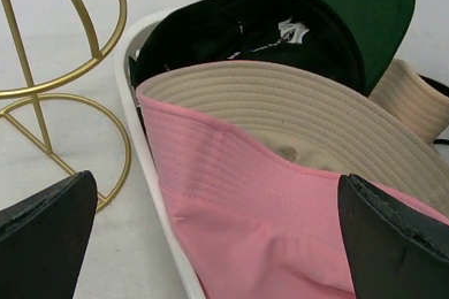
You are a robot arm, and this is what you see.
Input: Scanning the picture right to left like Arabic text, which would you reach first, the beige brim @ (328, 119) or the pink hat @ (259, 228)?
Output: the beige brim
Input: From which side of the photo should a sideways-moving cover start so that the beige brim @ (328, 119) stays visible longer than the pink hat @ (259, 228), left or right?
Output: left
